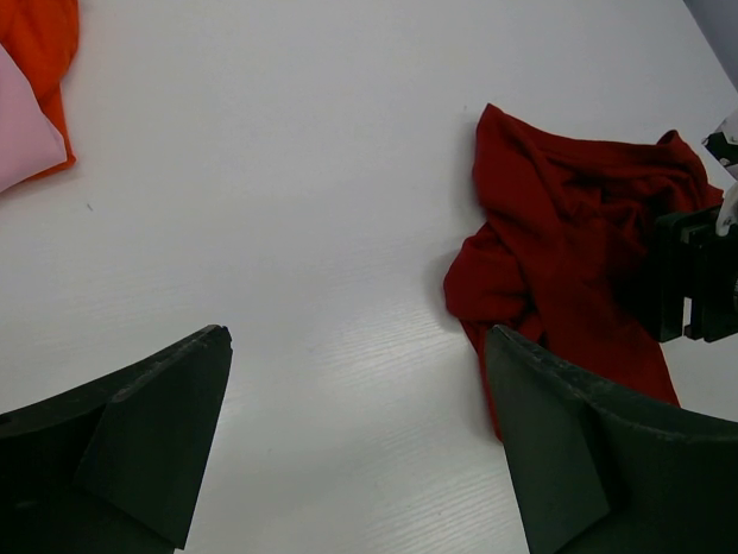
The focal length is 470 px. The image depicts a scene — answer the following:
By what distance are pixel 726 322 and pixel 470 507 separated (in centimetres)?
23.0

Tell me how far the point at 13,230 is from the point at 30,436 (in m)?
0.340

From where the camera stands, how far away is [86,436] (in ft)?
0.251

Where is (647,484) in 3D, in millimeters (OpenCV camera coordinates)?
(37, 28, 61)

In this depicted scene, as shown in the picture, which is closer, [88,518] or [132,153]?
[88,518]

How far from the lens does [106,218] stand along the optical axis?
0.351 m

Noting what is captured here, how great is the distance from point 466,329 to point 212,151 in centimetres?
26.4

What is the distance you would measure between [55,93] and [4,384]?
0.221 metres

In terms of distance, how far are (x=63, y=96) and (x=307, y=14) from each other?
24.0 centimetres

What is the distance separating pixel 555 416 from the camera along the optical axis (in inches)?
3.59

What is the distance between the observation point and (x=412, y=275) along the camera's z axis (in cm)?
40.6

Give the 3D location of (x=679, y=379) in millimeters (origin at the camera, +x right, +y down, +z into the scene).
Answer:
(307, 102, 449)

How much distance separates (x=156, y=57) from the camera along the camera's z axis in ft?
1.338

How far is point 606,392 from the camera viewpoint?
8.6 centimetres

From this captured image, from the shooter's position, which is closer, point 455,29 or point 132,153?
point 132,153

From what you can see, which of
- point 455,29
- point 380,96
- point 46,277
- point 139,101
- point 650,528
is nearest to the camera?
point 650,528

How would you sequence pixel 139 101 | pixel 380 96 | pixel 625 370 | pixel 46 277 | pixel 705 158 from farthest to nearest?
pixel 705 158
pixel 380 96
pixel 625 370
pixel 139 101
pixel 46 277

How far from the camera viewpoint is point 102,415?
8.1 centimetres

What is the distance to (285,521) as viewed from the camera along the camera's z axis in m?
0.316

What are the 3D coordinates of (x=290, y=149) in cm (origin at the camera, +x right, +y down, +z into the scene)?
(-6.9, -11.3, 41.4)

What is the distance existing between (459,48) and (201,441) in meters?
0.514

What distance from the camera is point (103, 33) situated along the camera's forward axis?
1.316 feet

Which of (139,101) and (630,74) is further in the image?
(630,74)
